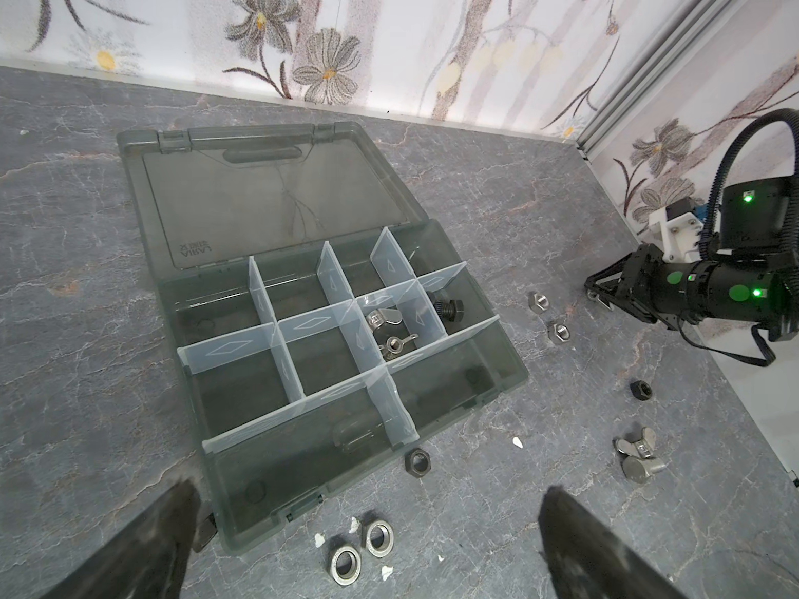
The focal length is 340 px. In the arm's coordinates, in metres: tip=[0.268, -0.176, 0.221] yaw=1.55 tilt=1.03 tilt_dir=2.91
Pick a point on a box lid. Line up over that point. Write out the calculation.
Box lid: pixel (269, 207)
Spot straight below the gripper: (285, 513)
Error right in the picture ≈ -0.043 m
Error up in the picture ≈ 0.288 m
Picture right, in the arm's axes = (cos(yaw), sin(yaw)) = (cos(1.55), sin(1.55)) = (0.021, 1.000)
Picture up, in the arm's axes = (-sin(yaw), cos(yaw)) = (-1.000, 0.021)
Move = error right × picture right + error up × picture up = -0.043 × (0.021, 1.000) + 0.288 × (-1.000, 0.021) = (-0.289, -0.037) m
New position = tip + move = (0.268, -0.176) + (-0.289, -0.037) = (-0.021, -0.213) m
Length of the move = √((-0.289)² + (-0.037)²) = 0.291 m
Lined up before moving (within 0.02 m)? 0.291 ≥ 0.02, so no
